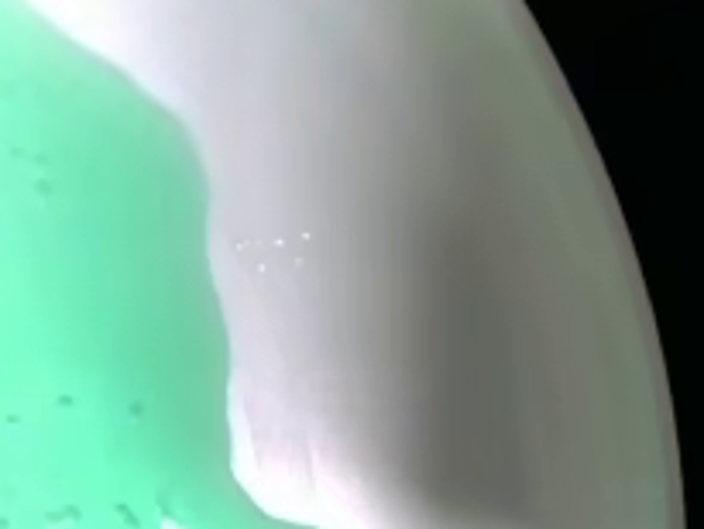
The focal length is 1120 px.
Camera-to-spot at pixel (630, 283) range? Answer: Approximately 0.104 m
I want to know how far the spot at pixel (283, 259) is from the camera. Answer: Approximately 0.112 m
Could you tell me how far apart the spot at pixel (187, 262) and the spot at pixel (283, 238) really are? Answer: Approximately 0.010 m
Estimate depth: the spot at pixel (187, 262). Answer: Approximately 0.115 m
